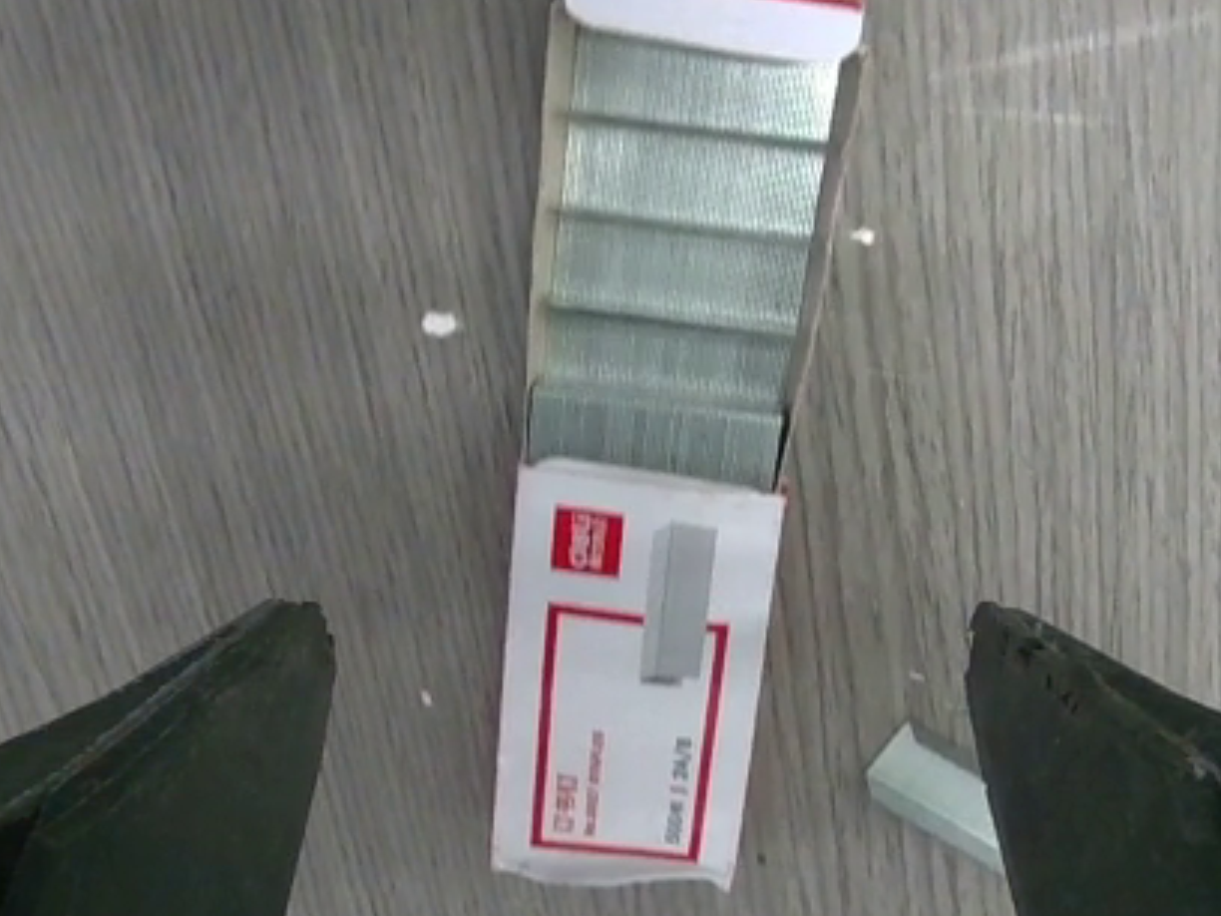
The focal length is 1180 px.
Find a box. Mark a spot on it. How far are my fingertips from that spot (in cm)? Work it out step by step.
Where the fingertips would meet: at (646, 632), depth: about 14.9 cm
Box: at (701, 94), depth: about 15.9 cm
Forward = object depth - fingertip depth = 15.9 - 14.9 = 1.0 cm
Right of the fingertips: about 0.7 cm
Down from the fingertips: about -7.2 cm
Distance = sqrt(forward^2 + right^2 + down^2) = sqrt(1.0^2 + 0.7^2 + (-7.2)^2) = 7.3 cm
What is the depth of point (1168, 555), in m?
0.180
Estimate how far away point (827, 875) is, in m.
0.200
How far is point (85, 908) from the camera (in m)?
0.086
